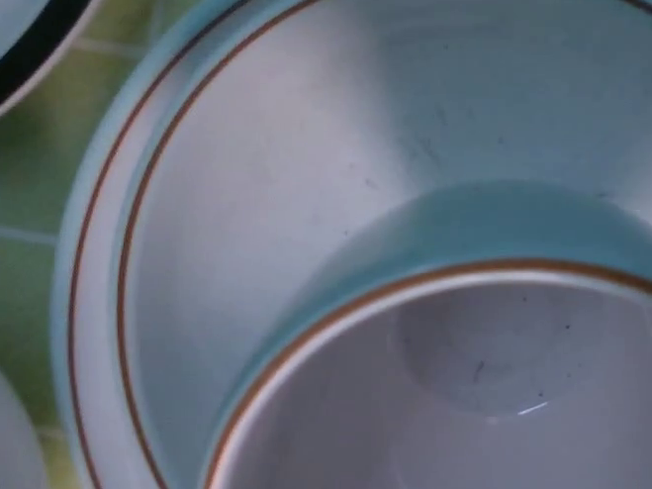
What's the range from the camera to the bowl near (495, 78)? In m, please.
Roughly 0.177 m.
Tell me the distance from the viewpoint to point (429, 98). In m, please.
Roughly 0.182 m.
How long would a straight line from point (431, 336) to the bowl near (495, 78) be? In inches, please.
Roughly 2.1 in.
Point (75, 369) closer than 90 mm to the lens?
No.
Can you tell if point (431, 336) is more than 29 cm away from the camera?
No.
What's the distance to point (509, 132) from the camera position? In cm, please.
Roughly 18.1 cm.
